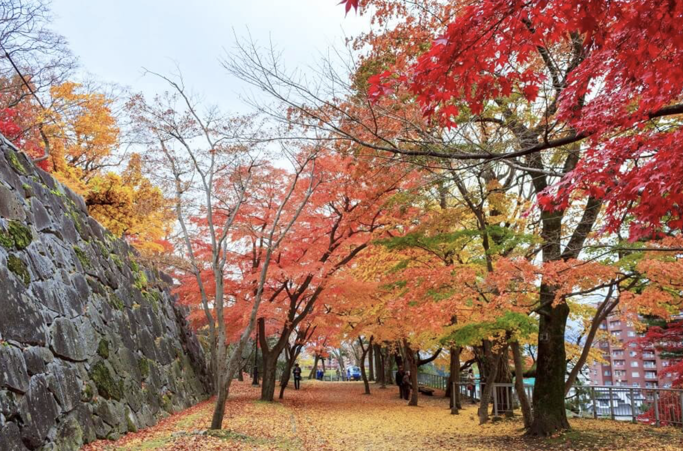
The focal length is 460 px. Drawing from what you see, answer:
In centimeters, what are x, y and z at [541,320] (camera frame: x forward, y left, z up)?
(984, -423, -201)

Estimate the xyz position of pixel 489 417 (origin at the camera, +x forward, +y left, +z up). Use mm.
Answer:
(13594, -4340, -5633)

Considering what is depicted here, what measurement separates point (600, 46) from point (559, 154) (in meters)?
4.20

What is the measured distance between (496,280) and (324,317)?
31.2 ft

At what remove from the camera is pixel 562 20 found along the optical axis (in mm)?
3859

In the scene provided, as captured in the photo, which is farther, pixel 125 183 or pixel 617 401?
pixel 125 183

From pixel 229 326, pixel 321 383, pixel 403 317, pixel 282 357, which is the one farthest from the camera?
pixel 282 357

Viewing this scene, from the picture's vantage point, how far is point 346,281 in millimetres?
14922

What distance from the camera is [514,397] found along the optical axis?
54.2ft

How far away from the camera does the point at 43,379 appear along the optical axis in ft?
20.4

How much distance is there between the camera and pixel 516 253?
1001 centimetres

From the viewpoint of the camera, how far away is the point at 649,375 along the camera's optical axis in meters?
69.6

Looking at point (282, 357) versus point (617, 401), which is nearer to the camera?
point (617, 401)

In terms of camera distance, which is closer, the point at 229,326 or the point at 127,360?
the point at 127,360

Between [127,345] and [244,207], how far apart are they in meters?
6.17

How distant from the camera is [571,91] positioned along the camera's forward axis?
4.91m

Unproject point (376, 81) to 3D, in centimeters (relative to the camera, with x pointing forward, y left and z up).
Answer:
(426, -32, 132)

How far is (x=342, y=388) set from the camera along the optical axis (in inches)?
1148

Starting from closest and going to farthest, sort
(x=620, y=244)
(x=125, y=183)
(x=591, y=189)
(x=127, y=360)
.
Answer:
(x=591, y=189) < (x=620, y=244) < (x=127, y=360) < (x=125, y=183)

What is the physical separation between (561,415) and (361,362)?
63.6 feet

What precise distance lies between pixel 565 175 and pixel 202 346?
21.0 meters

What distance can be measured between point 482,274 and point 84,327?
27.4 ft

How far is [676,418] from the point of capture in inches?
441
